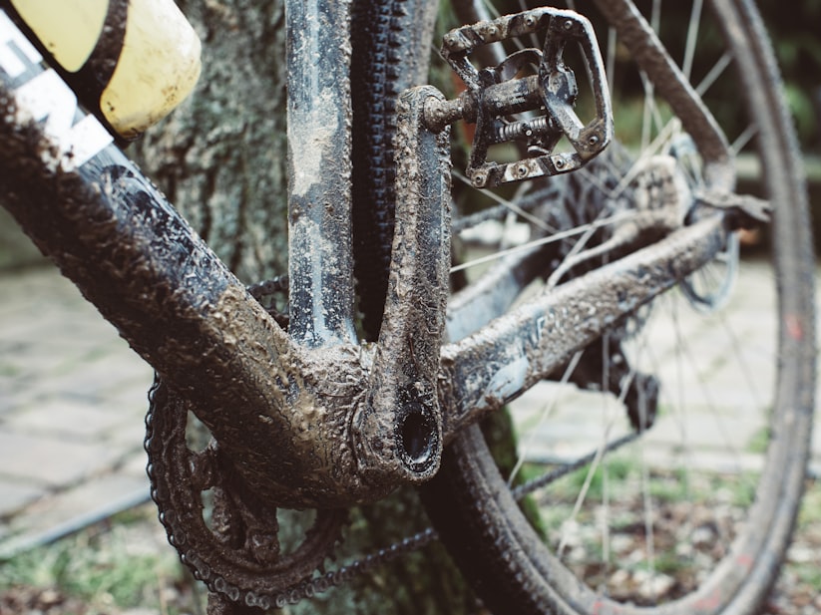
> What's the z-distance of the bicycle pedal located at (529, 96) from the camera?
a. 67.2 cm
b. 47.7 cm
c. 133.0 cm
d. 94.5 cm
d
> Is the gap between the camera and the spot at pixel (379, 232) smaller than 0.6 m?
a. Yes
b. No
b
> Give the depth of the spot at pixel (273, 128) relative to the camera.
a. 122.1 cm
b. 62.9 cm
a
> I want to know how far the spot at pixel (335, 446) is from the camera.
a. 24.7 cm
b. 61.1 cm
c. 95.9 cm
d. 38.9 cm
c
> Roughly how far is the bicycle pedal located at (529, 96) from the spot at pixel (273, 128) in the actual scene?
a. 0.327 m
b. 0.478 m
a
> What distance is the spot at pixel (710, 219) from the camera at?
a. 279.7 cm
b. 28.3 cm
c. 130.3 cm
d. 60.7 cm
c
